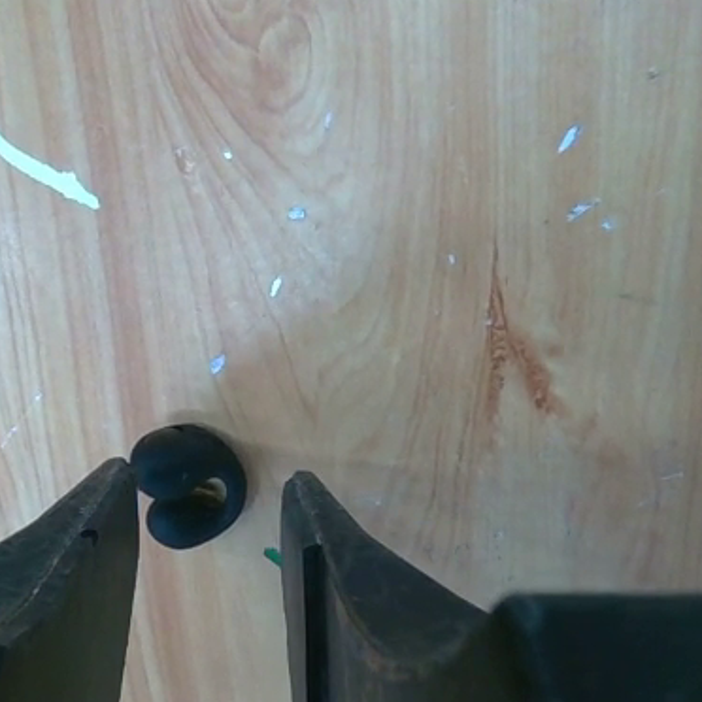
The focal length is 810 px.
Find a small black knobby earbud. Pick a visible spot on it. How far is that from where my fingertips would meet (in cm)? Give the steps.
Where the fingertips would meet: at (206, 482), depth ≈ 14.9 cm
Small black knobby earbud: at (183, 459), depth ≈ 16.4 cm
Ahead = object depth − fingertip depth = 16.4 − 14.9 = 1.5 cm
Right of the fingertips ≈ -0.5 cm
Down from the fingertips ≈ -0.3 cm
Straight-line distance = √(ahead² + right² + down²) = √(1.5² + (-0.5)² + (-0.3)²) = 1.6 cm
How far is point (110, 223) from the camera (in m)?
0.159
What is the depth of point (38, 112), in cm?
15.7
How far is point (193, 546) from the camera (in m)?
0.171
